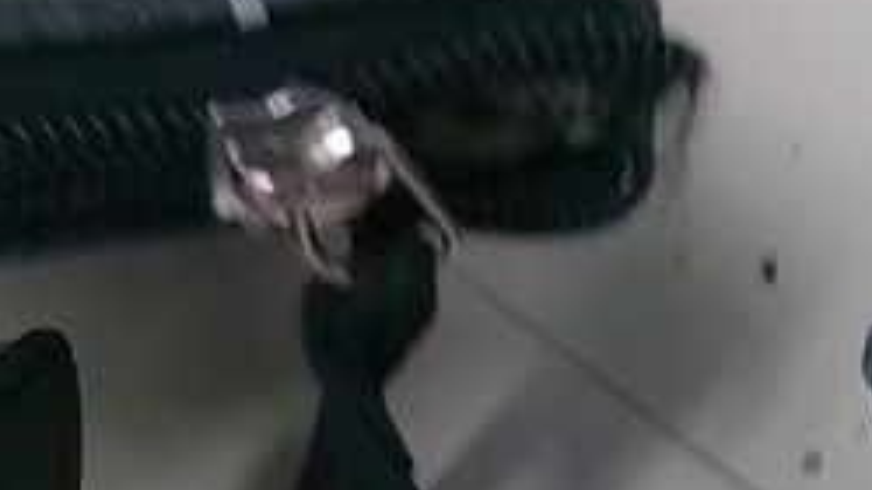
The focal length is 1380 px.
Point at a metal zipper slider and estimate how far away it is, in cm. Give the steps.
Position in the image: (320, 162)
Endpoints: (288, 244), (366, 115)
Size in the image = sqrt((366 - 288)^2 + (244 - 115)^2) = 151 px
Real size ≈ 1.1 cm
Depth = focal length * real size / size in the image = 1380 * 1.1 / 151 = 10.1 cm
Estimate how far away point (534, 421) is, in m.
0.15
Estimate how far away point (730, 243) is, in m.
0.16
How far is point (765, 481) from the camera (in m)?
0.14
